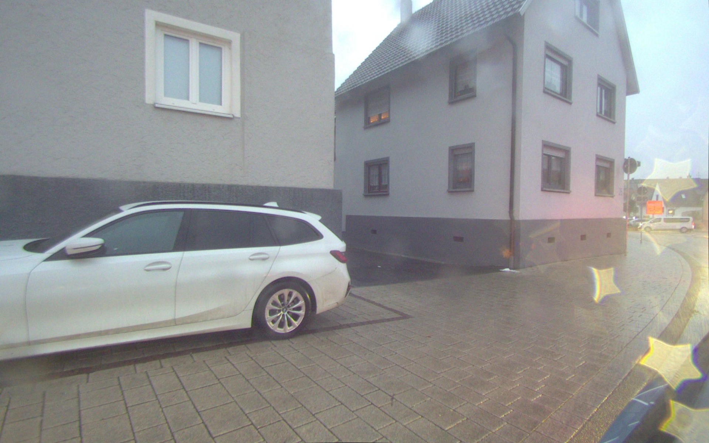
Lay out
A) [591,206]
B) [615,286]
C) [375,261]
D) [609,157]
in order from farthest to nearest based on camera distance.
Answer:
[609,157]
[591,206]
[375,261]
[615,286]

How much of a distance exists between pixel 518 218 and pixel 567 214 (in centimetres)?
277

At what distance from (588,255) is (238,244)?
1278 centimetres

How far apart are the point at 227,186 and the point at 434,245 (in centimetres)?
827

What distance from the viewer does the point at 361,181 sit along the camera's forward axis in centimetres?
1587

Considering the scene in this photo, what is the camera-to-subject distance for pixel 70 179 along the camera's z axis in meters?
4.75

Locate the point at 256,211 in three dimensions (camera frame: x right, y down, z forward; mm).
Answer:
(-1043, -65, 4109)

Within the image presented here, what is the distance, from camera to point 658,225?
153 feet

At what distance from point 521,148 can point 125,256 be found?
965 cm

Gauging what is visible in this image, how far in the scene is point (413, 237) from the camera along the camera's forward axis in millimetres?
13157

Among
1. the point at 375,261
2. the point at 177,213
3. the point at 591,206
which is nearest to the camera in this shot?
the point at 177,213

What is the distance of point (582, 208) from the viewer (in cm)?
1227

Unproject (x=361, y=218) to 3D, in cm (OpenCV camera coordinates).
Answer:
(50, 6, 1580)

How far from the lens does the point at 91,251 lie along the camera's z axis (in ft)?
10.3

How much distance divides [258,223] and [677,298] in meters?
7.80

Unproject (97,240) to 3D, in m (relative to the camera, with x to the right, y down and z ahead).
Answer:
(-2.13, 0.19, 3.10)

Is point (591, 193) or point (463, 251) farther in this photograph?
point (591, 193)

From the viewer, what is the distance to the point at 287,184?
20.9ft

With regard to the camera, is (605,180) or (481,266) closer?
(481,266)

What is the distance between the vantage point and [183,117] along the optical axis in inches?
218

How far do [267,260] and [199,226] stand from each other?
0.76 metres

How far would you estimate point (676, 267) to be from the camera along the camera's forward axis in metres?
10.9

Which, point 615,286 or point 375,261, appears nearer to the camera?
point 615,286
